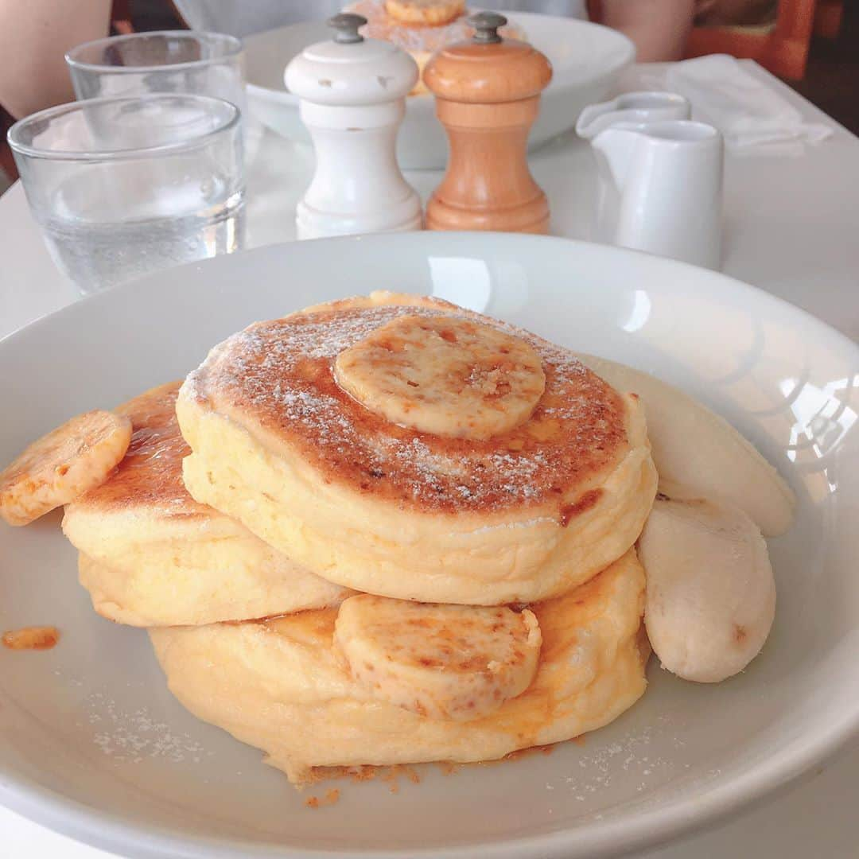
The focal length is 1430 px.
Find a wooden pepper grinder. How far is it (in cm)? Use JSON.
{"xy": [489, 130], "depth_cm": 59.4}
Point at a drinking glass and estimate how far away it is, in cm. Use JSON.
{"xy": [132, 182], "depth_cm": 58.6}
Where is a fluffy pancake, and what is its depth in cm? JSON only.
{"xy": [369, 728], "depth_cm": 39.9}
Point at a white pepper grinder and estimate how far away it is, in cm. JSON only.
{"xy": [354, 133], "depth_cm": 60.2}
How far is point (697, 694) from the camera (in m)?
0.411
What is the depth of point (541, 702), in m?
0.401
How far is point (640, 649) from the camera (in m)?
0.415
